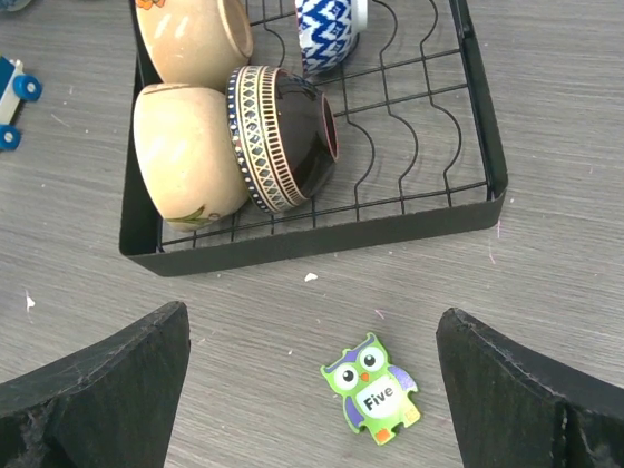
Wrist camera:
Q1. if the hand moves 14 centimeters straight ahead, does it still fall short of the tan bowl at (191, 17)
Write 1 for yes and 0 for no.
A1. 1

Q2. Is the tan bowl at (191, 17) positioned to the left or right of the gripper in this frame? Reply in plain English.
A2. The lateral correction needed for the tan bowl at (191, 17) is to the left.

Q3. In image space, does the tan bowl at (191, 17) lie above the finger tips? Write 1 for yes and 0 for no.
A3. 1.

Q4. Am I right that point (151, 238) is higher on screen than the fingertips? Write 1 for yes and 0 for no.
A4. 1.

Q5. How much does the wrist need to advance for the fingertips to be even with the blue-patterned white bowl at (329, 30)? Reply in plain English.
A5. The axial distance from the jaws to the blue-patterned white bowl at (329, 30) is 29.2 centimeters.

